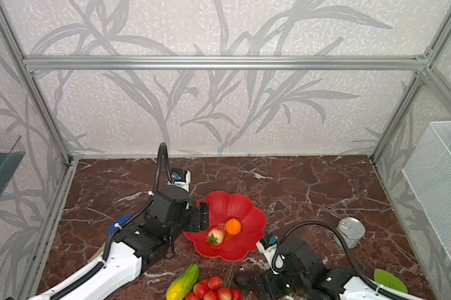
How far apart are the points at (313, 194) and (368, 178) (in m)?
0.233
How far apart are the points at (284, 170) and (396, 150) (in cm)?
40.2
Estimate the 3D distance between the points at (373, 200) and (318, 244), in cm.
28.2
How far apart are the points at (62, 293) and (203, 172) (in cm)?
78.6
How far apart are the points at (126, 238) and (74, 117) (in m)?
0.723
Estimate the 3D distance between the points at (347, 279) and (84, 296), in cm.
46.5
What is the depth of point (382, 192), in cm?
114.8
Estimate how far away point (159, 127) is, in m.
1.180
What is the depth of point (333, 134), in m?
1.220
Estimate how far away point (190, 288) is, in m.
0.886
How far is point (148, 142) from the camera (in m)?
1.233
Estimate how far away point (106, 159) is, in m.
1.237
